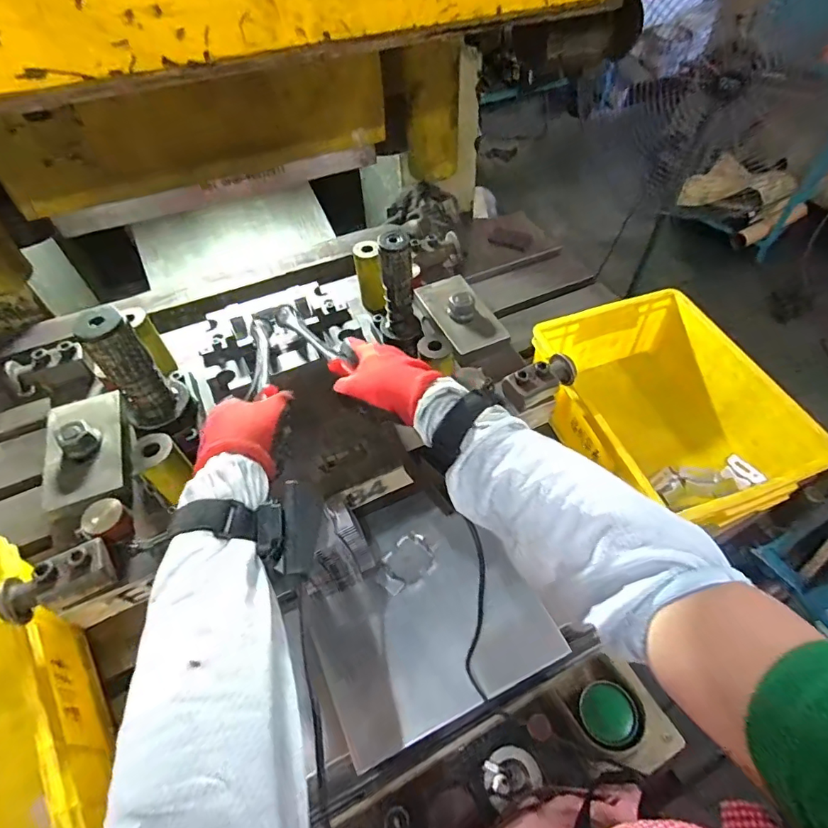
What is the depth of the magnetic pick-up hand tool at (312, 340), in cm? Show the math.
Edges: (276, 310), (352, 364)
Real span across the line of sight ≈ 10.3 cm
Span in pixels = √((352 - 276)² + (364 - 310)²) = 93 px
Focal length ≈ 480 px
Distance from the camera = focal length · real span / span in pixels = 480 · 10.3 / 93 = 53.2 cm
